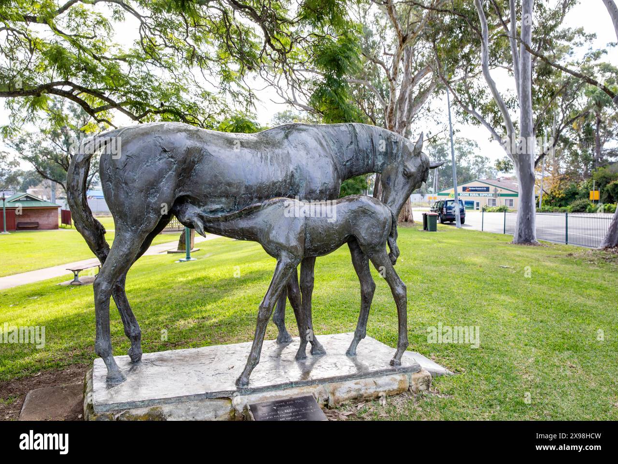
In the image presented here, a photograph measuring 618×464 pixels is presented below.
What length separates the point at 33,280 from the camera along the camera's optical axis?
1317 cm

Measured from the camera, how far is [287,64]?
350 inches

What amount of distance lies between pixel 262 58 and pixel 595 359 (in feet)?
26.1

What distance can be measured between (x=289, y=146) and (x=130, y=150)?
4.86 feet

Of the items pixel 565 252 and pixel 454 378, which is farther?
pixel 565 252

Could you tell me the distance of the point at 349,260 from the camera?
12.5 meters

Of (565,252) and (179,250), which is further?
(179,250)

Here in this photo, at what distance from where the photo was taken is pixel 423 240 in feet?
57.6

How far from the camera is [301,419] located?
3473 mm

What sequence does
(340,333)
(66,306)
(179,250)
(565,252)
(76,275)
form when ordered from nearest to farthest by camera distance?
(340,333)
(66,306)
(76,275)
(565,252)
(179,250)

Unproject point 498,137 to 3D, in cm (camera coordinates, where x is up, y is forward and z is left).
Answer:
(429, 1888, -858)

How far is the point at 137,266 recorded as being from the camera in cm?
1588

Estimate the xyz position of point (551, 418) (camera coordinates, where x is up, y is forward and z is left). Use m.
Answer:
(-1.76, 3.93, -2.29)

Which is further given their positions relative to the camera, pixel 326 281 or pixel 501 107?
pixel 501 107

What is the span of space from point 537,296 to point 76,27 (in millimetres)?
11782

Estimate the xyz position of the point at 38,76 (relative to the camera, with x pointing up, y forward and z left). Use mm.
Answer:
(3399, 9150, 5920)

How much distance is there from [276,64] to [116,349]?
6.63 meters

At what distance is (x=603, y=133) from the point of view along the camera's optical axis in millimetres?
48498

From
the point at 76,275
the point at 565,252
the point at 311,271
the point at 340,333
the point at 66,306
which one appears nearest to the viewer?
the point at 311,271

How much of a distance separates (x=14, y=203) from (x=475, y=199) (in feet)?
207

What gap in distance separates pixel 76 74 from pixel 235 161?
276 inches

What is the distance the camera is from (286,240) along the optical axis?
152 inches

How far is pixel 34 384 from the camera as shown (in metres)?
4.80
